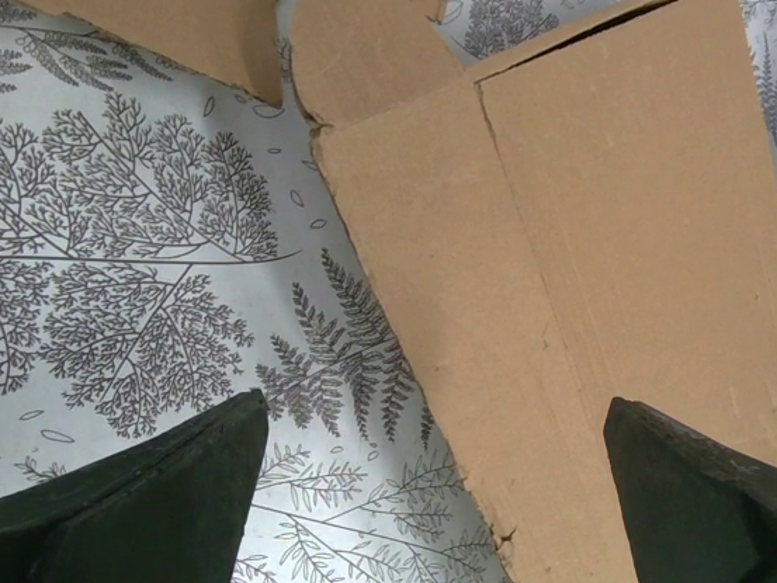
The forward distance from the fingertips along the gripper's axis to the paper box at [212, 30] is 10.0 centimetres.
